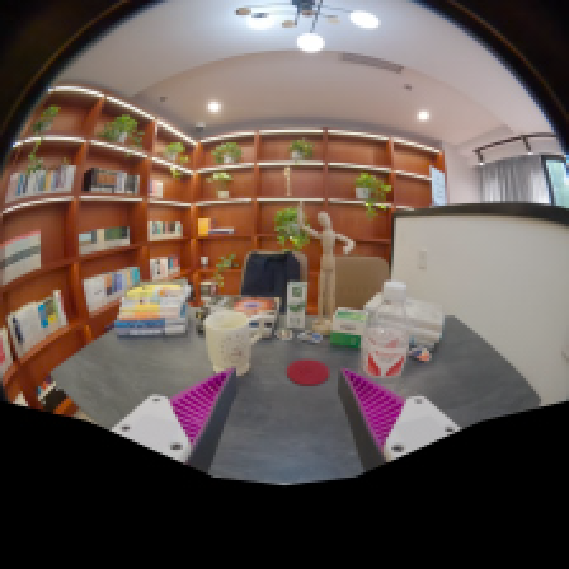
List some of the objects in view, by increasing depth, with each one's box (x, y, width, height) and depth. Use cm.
clear plastic bottle: [361, 282, 48, 99], 24.3 cm
white mug: [203, 310, 61, 66], 37.7 cm
red round coaster: [287, 361, 41, 25], 43.3 cm
green and white box: [330, 307, 38, 41], 51.3 cm
wooden mannequin figure: [297, 201, 59, 134], 59.1 cm
green and white box: [287, 282, 20, 48], 60.3 cm
book: [206, 295, 76, 43], 67.7 cm
chair: [335, 257, 54, 53], 121.1 cm
chair: [239, 249, 68, 63], 122.6 cm
potted green plant: [356, 173, 35, 45], 211.4 cm
potted green plant: [290, 137, 25, 23], 212.4 cm
potted green plant: [211, 142, 30, 21], 216.8 cm
potted green plant: [274, 208, 36, 43], 228.0 cm
potted green plant: [206, 170, 28, 28], 230.6 cm
potted green plant: [213, 254, 23, 36], 257.3 cm

